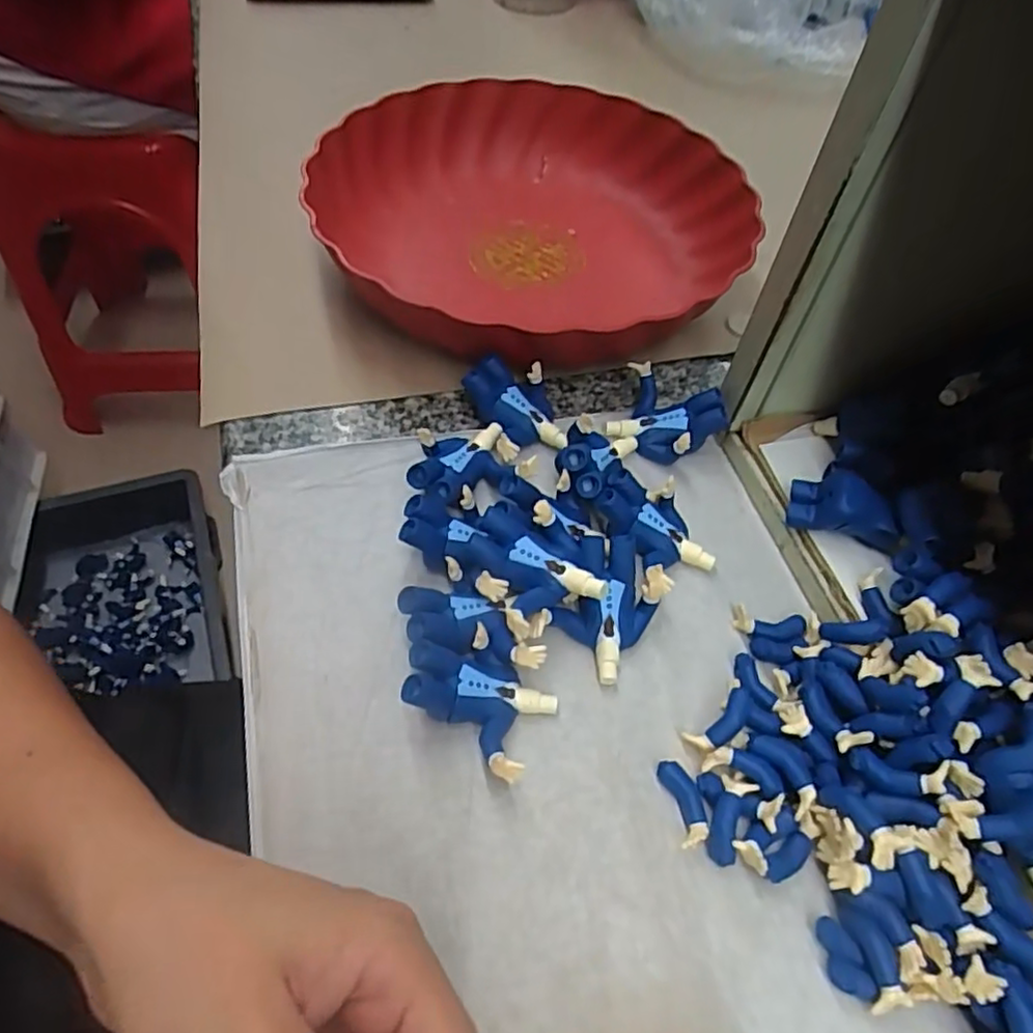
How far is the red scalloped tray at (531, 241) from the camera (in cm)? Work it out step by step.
Endpoints: (300, 189), (756, 256)
Real size: about 26.5 cm
Size in the image = sqrt((756 - 300)^2 + (256 - 189)^2) = 461 px
Focal length: about 690 px
Distance = focal length * real size / size in the image = 690 * 26.5 / 461 = 39.7 cm
